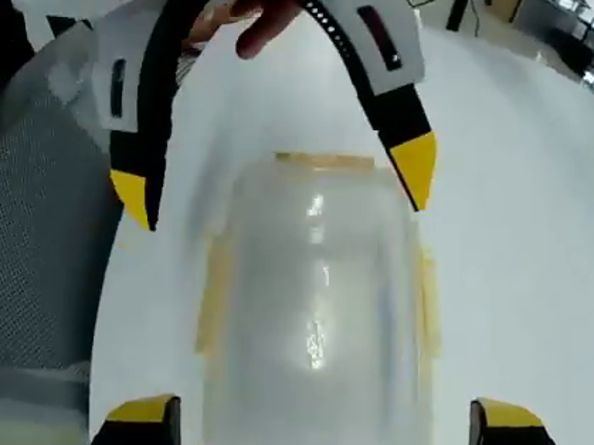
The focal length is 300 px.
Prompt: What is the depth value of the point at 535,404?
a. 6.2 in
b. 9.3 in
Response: a

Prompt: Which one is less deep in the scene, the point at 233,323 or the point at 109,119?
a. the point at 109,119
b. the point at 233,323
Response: a

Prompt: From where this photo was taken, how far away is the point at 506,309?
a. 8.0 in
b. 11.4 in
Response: a

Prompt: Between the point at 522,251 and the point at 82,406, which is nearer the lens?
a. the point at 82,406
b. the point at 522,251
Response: a

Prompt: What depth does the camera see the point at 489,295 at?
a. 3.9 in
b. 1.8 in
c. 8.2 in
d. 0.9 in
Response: c

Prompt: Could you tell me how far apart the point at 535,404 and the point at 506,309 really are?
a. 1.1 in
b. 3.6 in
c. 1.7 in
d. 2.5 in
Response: b

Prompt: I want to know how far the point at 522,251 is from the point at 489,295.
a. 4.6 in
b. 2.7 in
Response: b

